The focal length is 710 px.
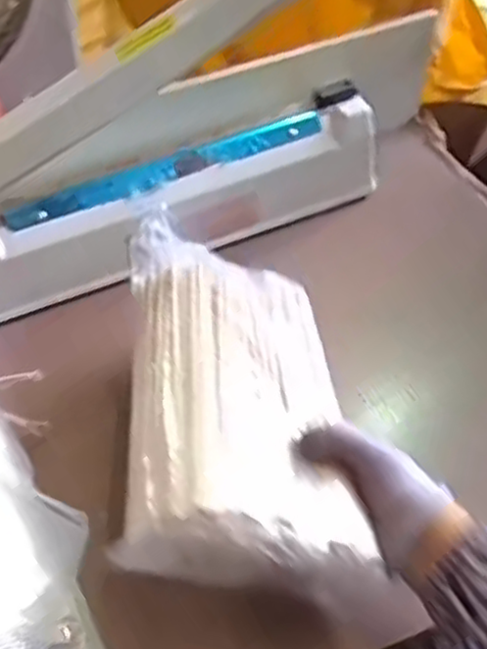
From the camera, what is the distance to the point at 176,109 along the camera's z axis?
694 millimetres

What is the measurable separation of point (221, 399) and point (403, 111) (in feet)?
1.50

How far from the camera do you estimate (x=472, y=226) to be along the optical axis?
71.8 centimetres

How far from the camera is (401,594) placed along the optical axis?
440 mm

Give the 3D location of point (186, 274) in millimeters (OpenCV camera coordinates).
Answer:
(-44, -31, 550)

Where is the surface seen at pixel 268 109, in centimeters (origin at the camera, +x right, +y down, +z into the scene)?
(2.0, -19.2, 74.4)

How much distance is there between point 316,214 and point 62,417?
31.2 cm

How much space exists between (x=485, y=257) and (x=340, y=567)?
384 mm

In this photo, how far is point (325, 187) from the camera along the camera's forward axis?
710 mm

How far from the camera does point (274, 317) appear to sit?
1.798 feet

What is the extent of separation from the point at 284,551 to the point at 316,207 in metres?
0.40

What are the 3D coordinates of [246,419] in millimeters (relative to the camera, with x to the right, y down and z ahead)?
(1, 63, 459)

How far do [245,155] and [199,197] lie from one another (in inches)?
2.15

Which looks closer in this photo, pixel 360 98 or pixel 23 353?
pixel 23 353

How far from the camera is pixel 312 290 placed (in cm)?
71.0

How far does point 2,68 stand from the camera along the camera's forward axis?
78.5 cm

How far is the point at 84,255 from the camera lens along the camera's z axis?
2.127ft

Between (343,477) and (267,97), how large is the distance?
1.380 feet

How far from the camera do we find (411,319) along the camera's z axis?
26.37 inches
